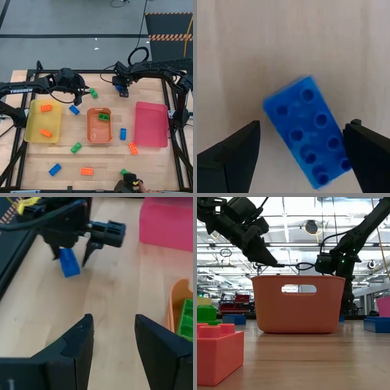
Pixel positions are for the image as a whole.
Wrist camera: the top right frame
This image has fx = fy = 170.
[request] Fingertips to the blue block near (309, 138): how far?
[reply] 0.014 m
